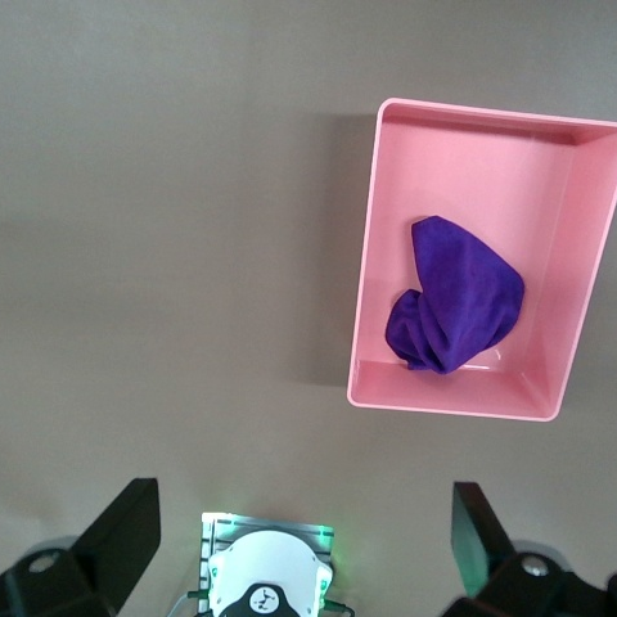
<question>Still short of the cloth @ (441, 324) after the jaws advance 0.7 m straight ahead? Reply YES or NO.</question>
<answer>NO</answer>
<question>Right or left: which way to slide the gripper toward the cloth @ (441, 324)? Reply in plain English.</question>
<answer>The cloth @ (441, 324) lies to the gripper's right.</answer>
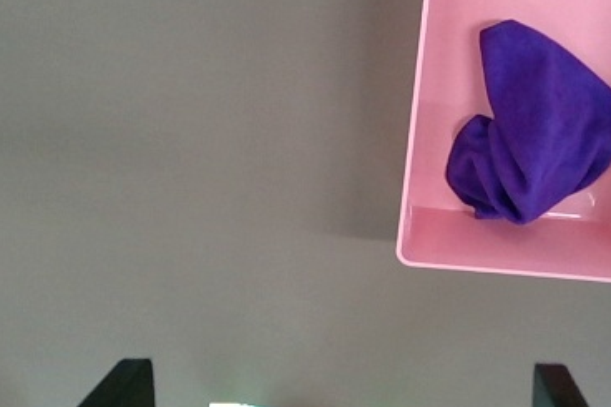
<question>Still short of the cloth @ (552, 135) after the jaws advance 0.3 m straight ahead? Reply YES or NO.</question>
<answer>YES</answer>
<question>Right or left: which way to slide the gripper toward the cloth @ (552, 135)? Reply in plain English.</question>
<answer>The cloth @ (552, 135) lies to the gripper's right.</answer>
